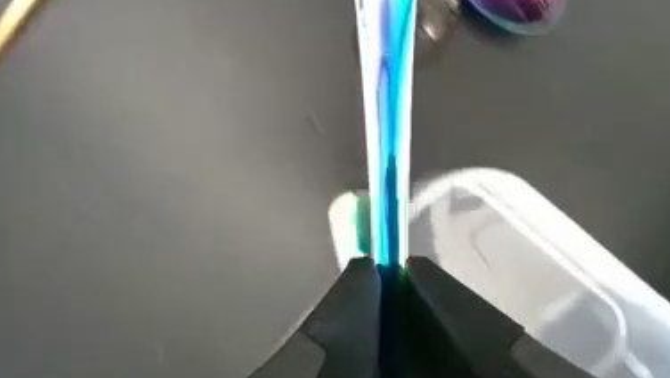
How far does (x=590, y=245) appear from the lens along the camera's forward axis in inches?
10.28

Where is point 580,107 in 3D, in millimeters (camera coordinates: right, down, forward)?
(108, -36, 253)

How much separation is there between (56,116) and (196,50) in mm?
74

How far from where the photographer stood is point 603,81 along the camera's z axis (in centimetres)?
25.1

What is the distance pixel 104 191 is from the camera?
27.2 cm

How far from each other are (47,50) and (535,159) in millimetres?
229

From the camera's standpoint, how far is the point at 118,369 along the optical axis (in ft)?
0.932

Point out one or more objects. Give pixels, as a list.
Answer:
- clear tray (540, 282)
- thin iridescent teal-and-purple spoon (380, 66)

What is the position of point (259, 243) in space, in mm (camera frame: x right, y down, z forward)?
(-35, 25, 271)

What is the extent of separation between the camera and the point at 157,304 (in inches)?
10.94

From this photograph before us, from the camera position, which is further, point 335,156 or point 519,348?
point 335,156

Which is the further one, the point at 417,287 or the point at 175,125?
the point at 175,125

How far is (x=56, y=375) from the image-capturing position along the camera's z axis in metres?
0.287

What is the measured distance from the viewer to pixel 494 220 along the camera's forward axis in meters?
0.262

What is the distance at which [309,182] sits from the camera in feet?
0.870

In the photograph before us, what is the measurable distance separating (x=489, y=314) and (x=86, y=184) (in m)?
0.238

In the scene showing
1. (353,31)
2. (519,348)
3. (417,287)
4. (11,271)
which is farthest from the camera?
(11,271)
